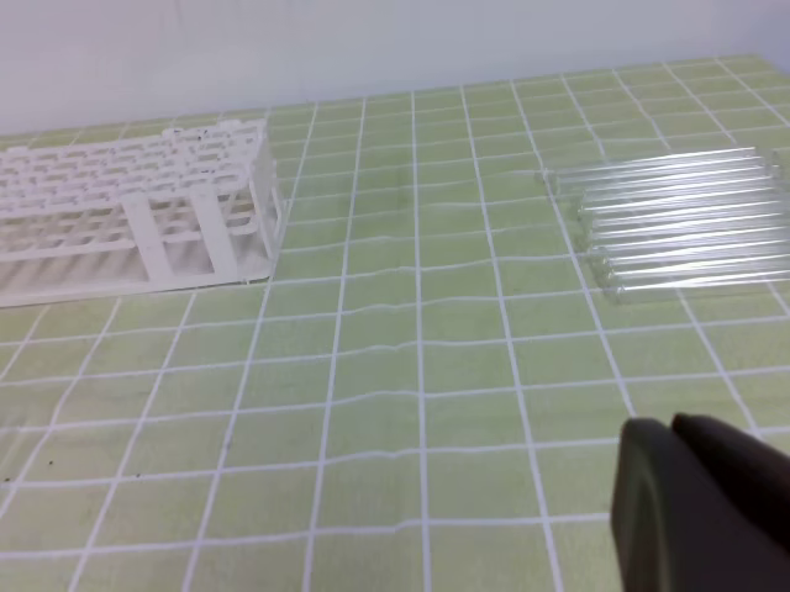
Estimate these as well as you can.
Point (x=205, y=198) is 6.1cm above the tabletop.
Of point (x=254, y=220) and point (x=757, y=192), point (x=254, y=220) is higher.
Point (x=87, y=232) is 4.4cm above the tabletop.
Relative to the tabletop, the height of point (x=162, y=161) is 6.4cm.
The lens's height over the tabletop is 24.1cm.
